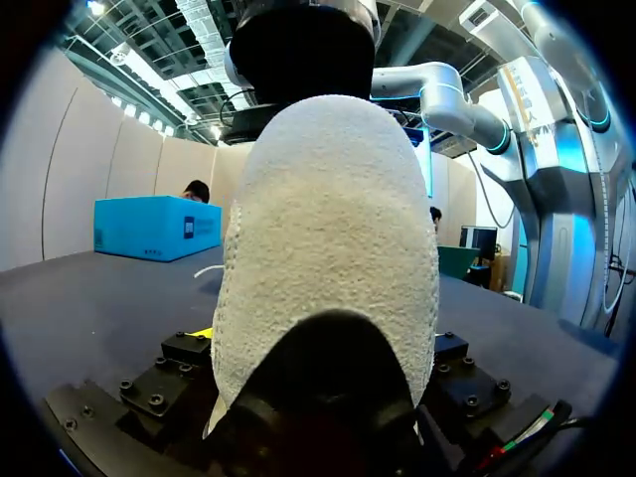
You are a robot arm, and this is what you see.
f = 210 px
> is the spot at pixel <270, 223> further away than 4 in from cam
No.
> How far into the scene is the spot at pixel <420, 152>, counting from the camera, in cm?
Around 155.4 cm.
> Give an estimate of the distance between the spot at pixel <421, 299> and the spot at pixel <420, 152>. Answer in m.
Around 1.916 m.
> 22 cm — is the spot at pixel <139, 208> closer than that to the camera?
No.
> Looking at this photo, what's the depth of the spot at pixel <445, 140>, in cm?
Around 305.5 cm.
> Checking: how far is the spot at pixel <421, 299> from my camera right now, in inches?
Around 2.3 in.
